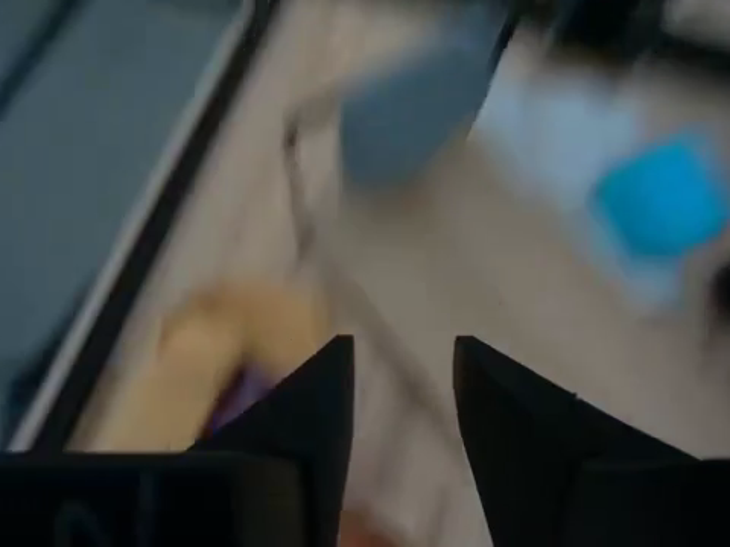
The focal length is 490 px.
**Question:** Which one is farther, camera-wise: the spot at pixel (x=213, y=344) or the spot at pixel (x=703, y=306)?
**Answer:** That's the spot at pixel (x=703, y=306).

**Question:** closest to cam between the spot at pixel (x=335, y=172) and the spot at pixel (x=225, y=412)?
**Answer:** Looks like the spot at pixel (x=225, y=412).

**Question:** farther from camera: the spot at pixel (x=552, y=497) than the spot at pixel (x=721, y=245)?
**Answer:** No.

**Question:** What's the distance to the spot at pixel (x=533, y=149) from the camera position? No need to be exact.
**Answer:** Maybe 51 cm.

